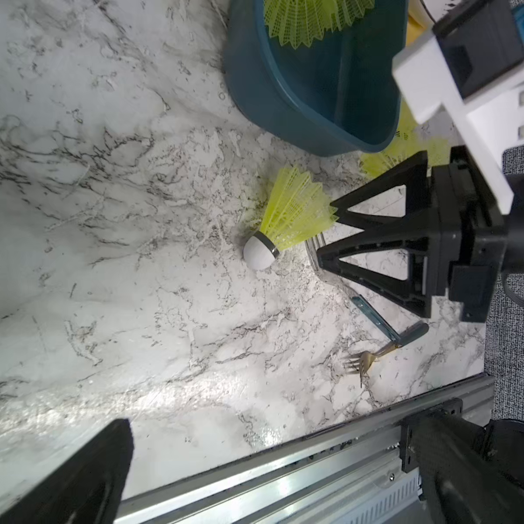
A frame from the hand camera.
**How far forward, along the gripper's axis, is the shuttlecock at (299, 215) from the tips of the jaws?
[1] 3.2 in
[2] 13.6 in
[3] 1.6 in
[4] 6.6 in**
[4]

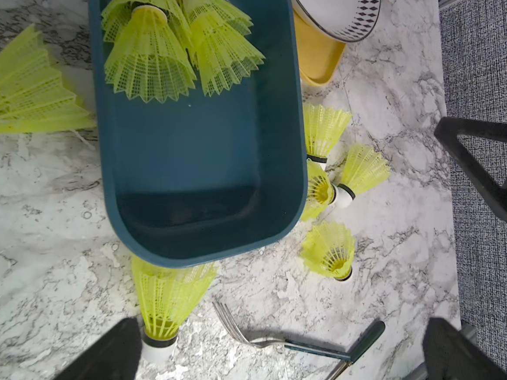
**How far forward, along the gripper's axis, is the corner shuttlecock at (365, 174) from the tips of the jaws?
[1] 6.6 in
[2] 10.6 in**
[2]

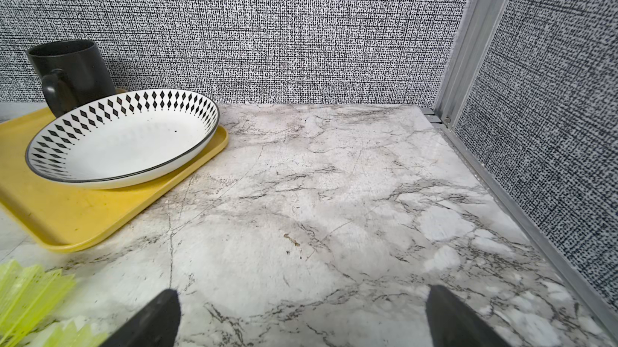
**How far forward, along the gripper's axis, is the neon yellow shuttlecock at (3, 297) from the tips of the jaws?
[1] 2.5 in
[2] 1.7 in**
[2]

